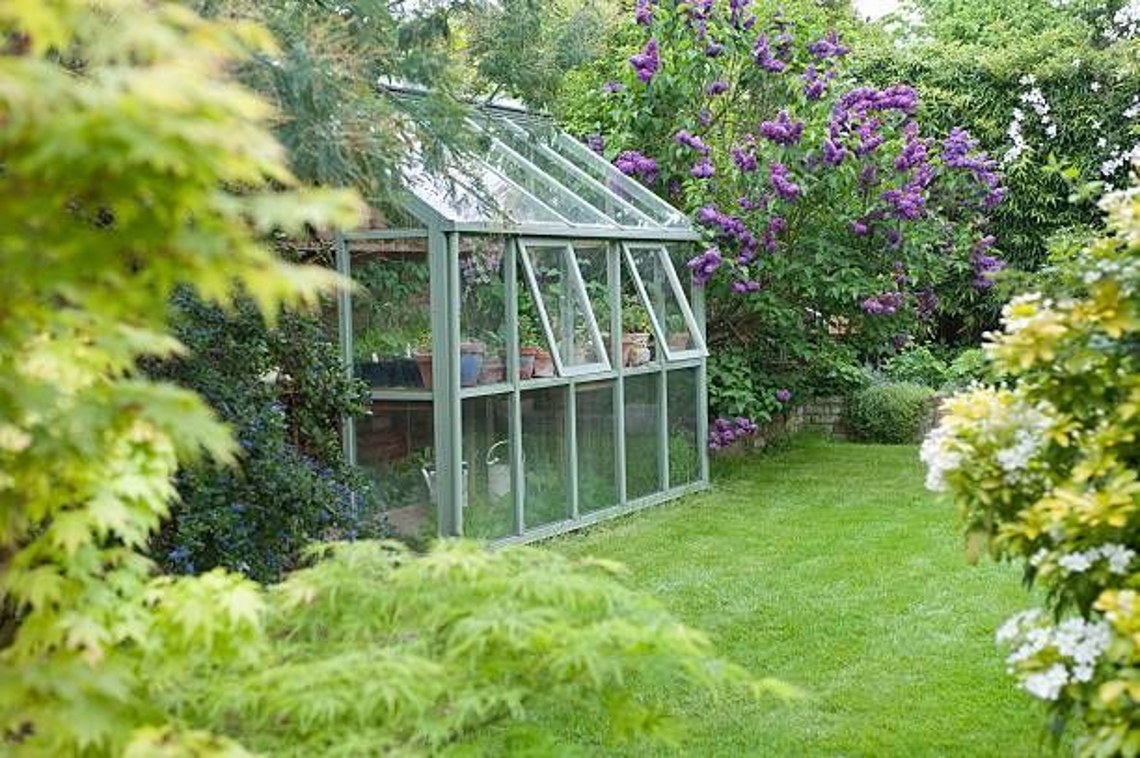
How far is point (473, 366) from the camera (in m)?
7.98
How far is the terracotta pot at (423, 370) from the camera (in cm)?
789.1
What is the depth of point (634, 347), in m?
9.72
